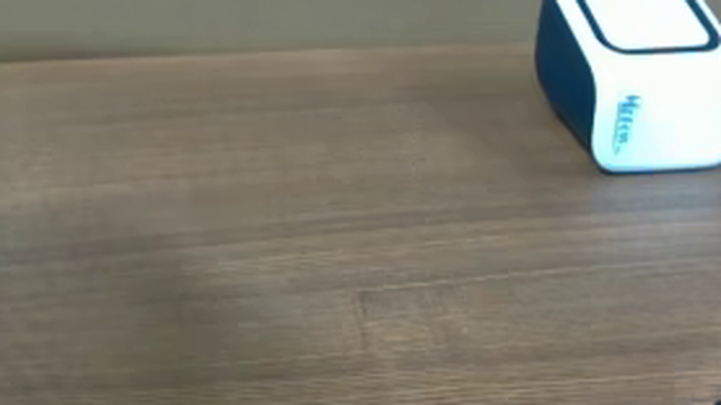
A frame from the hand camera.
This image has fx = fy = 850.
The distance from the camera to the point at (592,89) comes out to 47.2 cm.
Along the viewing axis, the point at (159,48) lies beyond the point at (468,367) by 25.6 cm.
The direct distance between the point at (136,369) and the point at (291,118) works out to 23.2 cm.
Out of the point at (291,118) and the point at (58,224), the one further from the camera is the point at (291,118).
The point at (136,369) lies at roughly 33.9 cm from the camera.
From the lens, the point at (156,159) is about 47.9 cm away.
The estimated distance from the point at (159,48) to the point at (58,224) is 22.7 cm.
